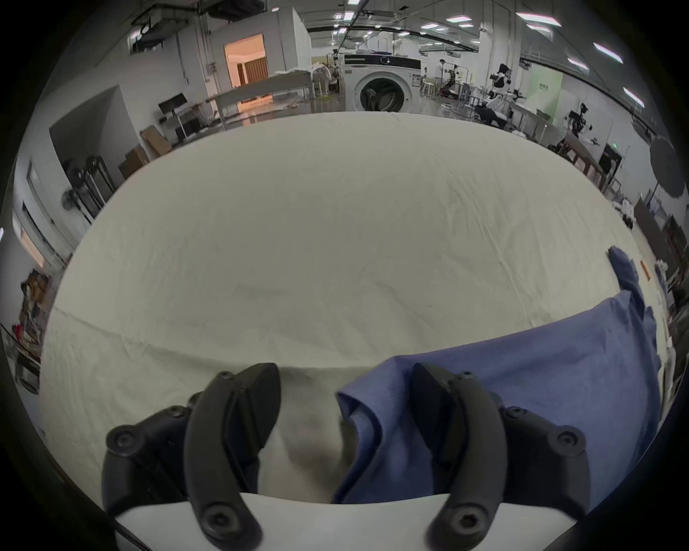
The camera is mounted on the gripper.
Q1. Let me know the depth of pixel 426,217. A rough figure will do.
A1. about 18cm

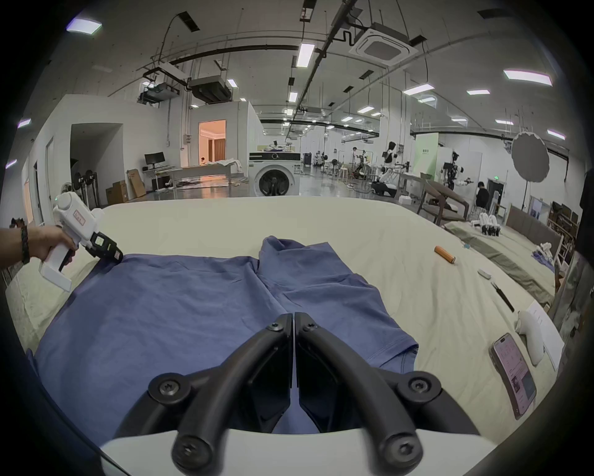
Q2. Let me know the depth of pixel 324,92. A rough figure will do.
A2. about 662cm

